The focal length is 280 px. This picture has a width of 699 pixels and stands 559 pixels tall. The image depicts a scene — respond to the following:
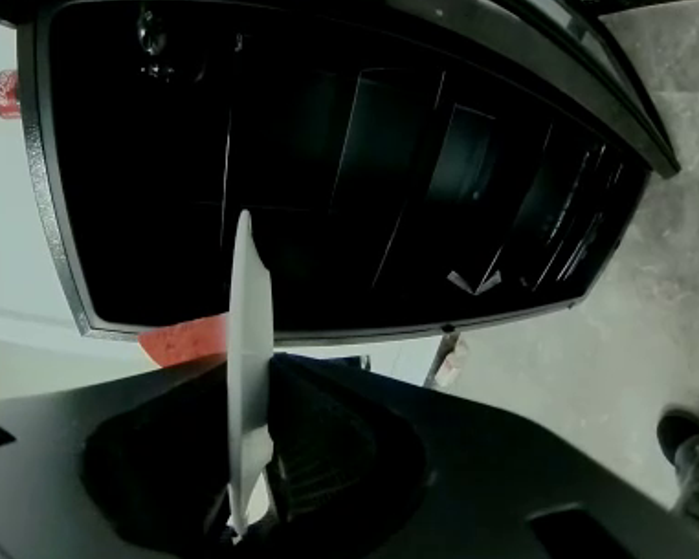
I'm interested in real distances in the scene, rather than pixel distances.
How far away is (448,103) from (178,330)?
1.988ft

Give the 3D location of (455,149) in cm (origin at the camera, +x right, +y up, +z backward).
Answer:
(25.9, 28.6, -60.6)

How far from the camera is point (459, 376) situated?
1.116m

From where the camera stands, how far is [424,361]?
1097 mm

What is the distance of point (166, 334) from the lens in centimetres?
13.7

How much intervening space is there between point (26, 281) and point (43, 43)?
727 millimetres

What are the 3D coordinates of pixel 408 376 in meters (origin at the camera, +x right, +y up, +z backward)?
(0.230, -0.370, -1.096)

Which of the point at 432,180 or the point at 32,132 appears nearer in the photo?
the point at 32,132

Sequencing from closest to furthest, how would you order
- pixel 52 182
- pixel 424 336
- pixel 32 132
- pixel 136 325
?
pixel 32 132 < pixel 52 182 < pixel 136 325 < pixel 424 336

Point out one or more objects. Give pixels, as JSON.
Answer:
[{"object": "plate", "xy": [246, 356]}]

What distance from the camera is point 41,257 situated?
407 millimetres

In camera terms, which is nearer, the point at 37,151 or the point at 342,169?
the point at 37,151

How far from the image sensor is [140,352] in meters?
0.645

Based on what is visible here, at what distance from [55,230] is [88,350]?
2.251ft

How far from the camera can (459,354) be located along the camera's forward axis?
1098 mm

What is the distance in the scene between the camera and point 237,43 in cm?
19.0

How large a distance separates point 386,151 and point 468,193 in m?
0.281

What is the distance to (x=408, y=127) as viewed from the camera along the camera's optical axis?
52.6 cm
